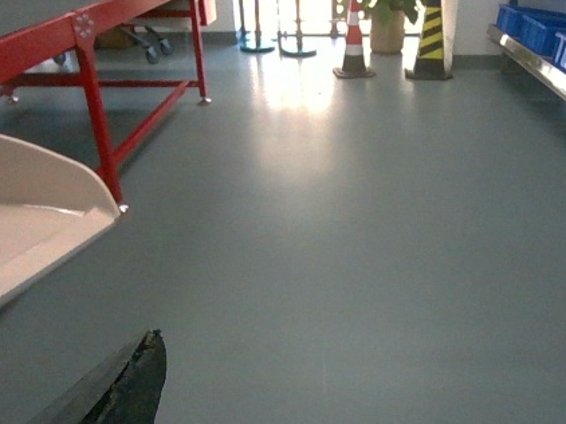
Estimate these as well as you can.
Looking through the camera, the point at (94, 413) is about 0.079 meters away.
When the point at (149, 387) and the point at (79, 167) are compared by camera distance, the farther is the point at (79, 167).
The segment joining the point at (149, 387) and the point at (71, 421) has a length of 0.032 meters.
